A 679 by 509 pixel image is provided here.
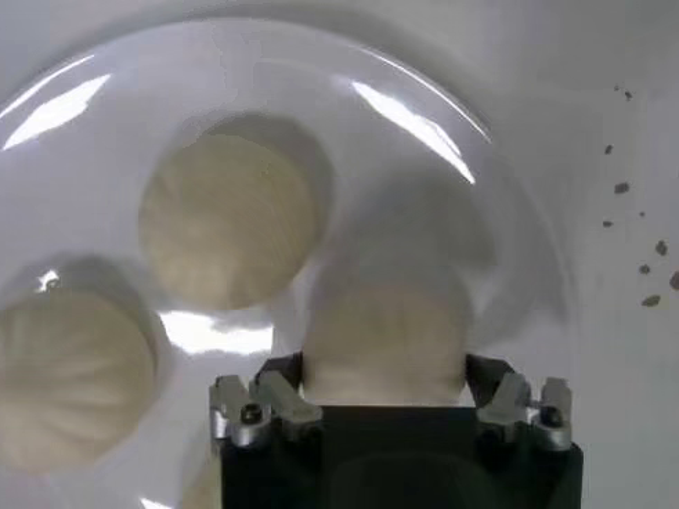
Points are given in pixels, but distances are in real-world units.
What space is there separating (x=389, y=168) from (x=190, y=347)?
0.452 feet

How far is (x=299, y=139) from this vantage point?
0.744 feet

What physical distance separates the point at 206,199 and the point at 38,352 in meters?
0.097

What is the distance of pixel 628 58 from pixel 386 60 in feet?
0.442

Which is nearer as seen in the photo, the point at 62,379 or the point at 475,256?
the point at 62,379

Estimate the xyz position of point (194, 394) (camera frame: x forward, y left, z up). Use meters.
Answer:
(0.240, 0.075, -0.073)

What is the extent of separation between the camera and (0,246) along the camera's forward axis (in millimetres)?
227

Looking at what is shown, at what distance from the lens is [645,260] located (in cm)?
23.8

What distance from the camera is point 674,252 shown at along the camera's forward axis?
9.35 inches

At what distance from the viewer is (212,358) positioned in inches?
9.39

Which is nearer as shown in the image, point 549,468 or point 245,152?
point 549,468

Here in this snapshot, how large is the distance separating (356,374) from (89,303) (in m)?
0.130

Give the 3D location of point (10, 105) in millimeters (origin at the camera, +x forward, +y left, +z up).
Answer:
(210, 147, 67)

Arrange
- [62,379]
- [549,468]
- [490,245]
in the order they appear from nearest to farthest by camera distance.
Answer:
[549,468]
[62,379]
[490,245]

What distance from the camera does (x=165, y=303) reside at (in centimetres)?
23.7

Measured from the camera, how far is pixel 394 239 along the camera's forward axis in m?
0.232

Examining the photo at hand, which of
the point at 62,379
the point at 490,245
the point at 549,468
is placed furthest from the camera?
the point at 490,245

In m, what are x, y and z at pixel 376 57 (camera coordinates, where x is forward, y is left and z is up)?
(0.210, -0.018, 0.092)

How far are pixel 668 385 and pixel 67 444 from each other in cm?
30.5

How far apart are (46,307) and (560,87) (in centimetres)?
27.5

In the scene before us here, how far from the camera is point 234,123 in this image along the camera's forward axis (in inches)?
8.87

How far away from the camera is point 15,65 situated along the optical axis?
0.768 ft

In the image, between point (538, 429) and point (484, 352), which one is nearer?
point (538, 429)
